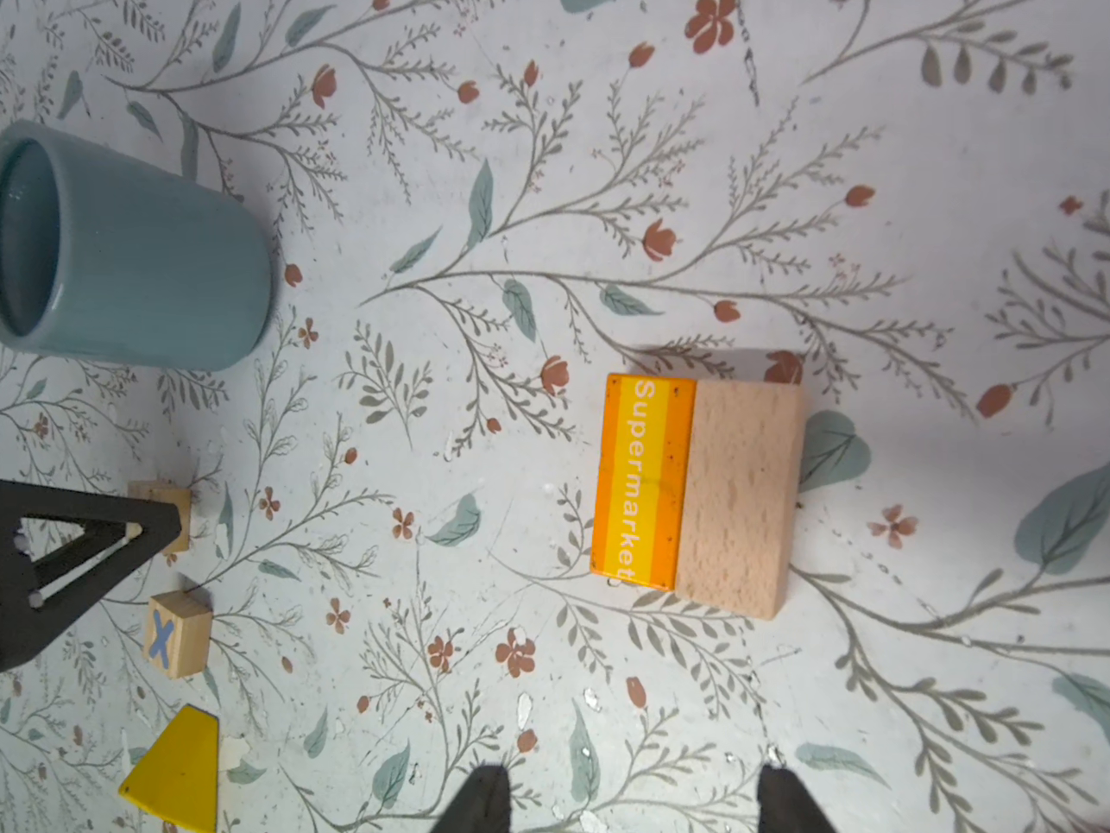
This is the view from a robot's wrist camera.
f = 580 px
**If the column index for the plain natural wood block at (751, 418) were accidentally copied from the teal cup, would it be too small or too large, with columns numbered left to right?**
Too small

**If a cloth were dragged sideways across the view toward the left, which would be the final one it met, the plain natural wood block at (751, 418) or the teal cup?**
The teal cup

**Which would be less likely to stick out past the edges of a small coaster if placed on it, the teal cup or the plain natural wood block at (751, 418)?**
The plain natural wood block

